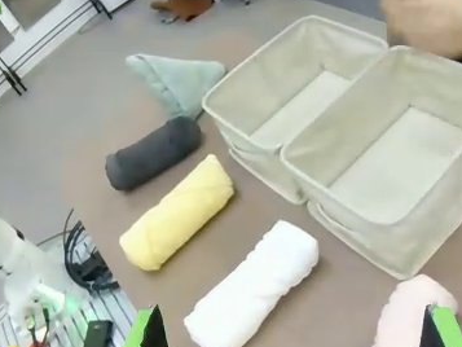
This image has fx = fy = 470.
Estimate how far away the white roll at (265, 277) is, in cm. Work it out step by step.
True size ≈ 21.4 cm
Edge pixels: (199, 345), (308, 235)
Size in the image = √((308 - 199)² + (345 - 235)²) = 155 px
Distance from the camera = focal length × true size / size in the image = 470 × 21.4 / 155 = 64.9 cm
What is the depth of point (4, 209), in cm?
271.9
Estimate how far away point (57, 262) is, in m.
1.055
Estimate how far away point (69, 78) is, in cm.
345.3
